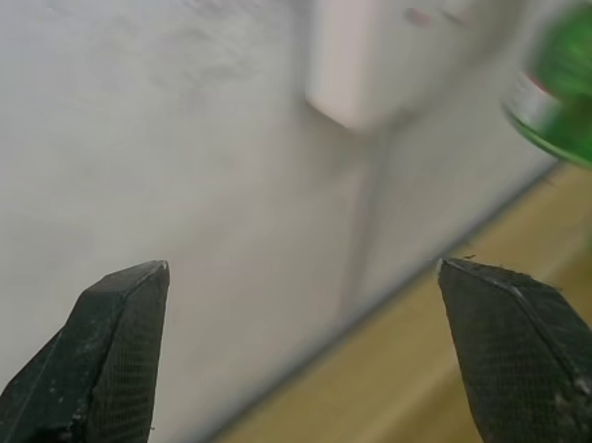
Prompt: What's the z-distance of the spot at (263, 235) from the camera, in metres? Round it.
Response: approx. 0.21 metres

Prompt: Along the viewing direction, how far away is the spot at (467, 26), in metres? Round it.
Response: approx. 0.17 metres

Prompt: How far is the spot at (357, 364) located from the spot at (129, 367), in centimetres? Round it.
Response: approx. 25 centimetres

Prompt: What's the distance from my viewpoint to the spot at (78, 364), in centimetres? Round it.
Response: approx. 6 centimetres

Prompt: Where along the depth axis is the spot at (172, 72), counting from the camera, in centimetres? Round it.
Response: approx. 14 centimetres

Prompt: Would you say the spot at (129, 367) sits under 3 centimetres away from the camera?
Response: no

